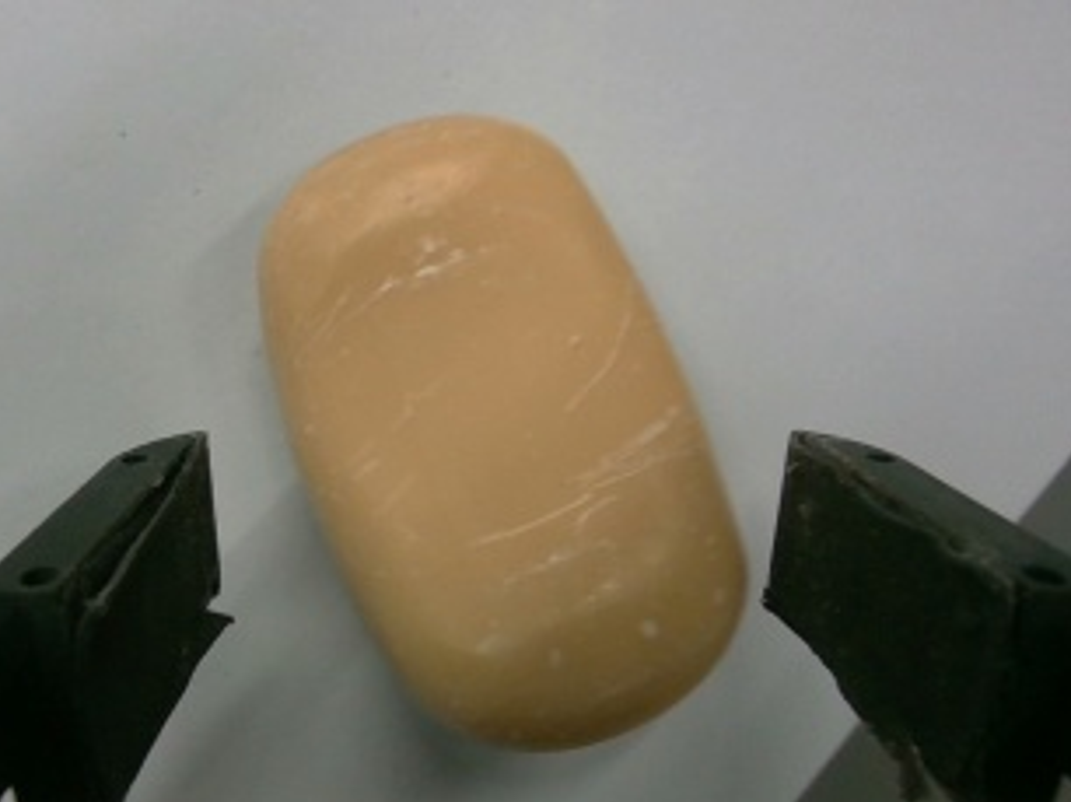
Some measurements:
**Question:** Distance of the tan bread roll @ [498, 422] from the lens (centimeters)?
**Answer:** About 10.0 cm from the camera.

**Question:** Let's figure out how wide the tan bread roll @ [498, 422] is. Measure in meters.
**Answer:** My estimate is 0.053 m.

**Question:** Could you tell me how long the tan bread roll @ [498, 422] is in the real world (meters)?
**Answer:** 0.089 m or so.

